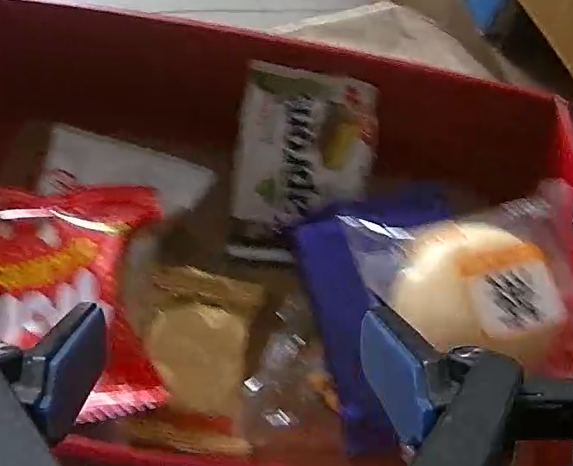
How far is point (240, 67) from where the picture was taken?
0.278 meters

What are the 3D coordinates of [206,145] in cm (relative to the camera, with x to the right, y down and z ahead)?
(-3.9, -4.3, 30.9)

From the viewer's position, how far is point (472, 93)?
0.286 meters

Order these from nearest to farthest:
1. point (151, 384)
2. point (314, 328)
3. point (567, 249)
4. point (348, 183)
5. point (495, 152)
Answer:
point (151, 384) < point (567, 249) < point (314, 328) < point (348, 183) < point (495, 152)

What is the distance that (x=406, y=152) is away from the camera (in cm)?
31.5

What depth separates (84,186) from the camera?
0.824ft

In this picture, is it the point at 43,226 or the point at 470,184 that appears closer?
the point at 43,226

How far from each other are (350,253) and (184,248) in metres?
0.077

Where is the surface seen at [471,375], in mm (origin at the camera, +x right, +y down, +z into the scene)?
(30, 23, 98)

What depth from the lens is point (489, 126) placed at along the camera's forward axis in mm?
300

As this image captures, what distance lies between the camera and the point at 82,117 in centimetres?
29.4

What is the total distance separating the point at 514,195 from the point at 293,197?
0.398 feet

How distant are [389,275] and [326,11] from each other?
2.354 feet

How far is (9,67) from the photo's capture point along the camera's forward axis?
0.265 meters

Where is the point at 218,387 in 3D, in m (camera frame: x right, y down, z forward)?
(-0.025, 0.059, 0.241)

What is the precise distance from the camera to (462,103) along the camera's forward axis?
0.290 meters

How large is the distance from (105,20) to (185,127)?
6.7 cm

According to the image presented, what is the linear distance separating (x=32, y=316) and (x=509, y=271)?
6.20 inches

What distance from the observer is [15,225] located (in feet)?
0.693

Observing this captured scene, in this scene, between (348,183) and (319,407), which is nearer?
(319,407)

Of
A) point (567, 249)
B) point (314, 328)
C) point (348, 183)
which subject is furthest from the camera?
point (348, 183)

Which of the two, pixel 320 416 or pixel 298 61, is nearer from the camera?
pixel 320 416

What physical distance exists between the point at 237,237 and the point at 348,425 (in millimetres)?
101
